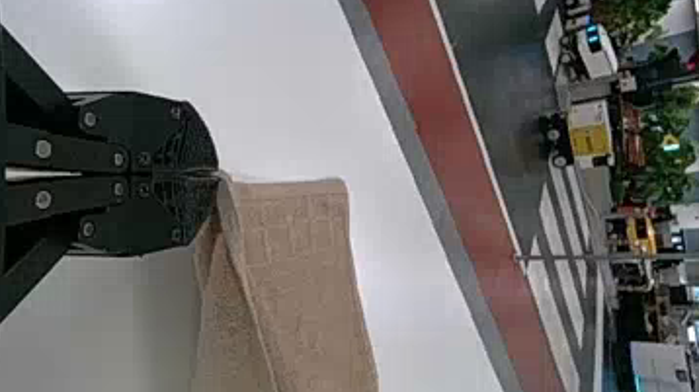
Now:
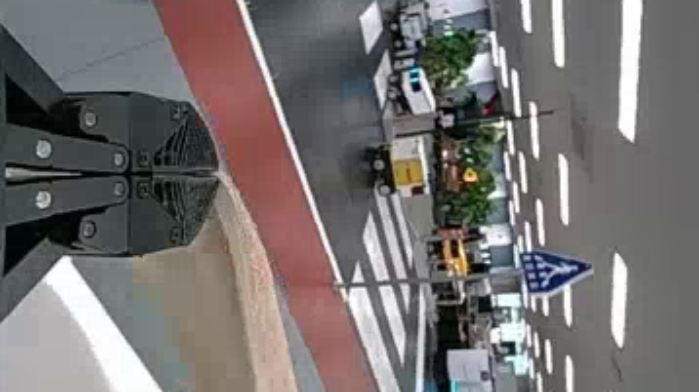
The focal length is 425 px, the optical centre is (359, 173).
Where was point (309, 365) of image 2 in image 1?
[492, 332]
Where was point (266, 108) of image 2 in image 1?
[448, 78]
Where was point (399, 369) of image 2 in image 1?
[577, 354]
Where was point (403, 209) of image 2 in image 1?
[578, 183]
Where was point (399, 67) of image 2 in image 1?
[571, 27]
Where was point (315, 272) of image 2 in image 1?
[496, 242]
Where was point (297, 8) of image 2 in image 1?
out of view
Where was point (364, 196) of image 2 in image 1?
[538, 167]
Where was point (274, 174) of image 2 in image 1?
[457, 143]
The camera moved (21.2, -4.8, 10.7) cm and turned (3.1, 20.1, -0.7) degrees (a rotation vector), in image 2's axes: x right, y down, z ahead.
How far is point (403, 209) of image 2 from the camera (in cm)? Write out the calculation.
Same point in image 1: (578, 183)
Lens distortion: small
With the camera's turn undone = (578, 183) rotated by (-3.1, -20.1, 0.7) degrees = (412, 206)
Disparity in x = 412 - 403 = 9 px, too small to triangulate
Depth by eye ≈ 724.9 cm
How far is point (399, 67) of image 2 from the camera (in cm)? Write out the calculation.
Same point in image 1: (571, 27)
Lens distortion: small
With the camera's turn undone = (571, 27) rotated by (-3.1, -20.1, 0.7) degrees = (406, 67)
Disparity in x = 406 - 399 = 7 px, too small to triangulate
Depth by eye ≈ 890.4 cm
